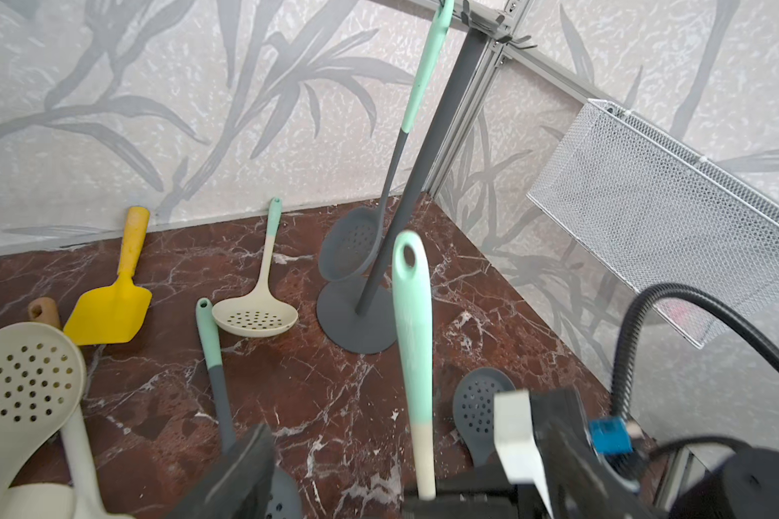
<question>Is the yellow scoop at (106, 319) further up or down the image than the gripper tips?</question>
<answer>up</answer>
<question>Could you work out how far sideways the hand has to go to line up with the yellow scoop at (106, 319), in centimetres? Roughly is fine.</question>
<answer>left by 34</answer>
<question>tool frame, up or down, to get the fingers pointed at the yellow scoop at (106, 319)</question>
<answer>down</answer>
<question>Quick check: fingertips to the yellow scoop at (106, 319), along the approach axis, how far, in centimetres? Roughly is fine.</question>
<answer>25</answer>
